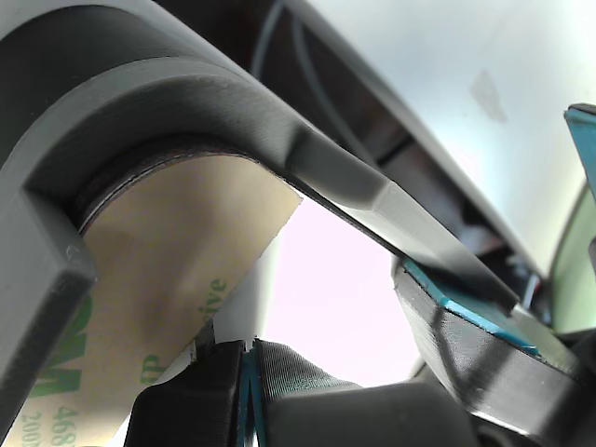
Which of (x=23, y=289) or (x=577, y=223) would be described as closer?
(x=23, y=289)

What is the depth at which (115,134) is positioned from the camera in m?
0.095

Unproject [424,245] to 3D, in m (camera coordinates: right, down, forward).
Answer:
(0.023, 0.001, 0.128)

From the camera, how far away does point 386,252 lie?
14.9cm

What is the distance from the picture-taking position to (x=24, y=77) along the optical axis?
107mm

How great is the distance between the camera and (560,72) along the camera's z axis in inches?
14.71

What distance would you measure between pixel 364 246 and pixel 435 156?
20.7 centimetres

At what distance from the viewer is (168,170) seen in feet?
0.314

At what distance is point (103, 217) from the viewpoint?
0.303 feet

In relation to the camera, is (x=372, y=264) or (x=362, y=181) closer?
(x=362, y=181)

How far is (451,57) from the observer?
0.980ft

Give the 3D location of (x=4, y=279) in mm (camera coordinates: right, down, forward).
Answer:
(-43, 6, 82)

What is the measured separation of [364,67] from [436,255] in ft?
0.514

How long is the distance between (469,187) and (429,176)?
4.4 cm

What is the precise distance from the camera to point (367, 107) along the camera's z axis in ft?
0.935

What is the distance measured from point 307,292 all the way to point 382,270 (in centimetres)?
2.3

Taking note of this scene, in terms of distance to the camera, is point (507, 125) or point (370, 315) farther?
point (507, 125)

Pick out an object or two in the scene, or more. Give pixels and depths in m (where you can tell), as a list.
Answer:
- protective film (158, 270)
- fixture (185, 83): 0.099 m
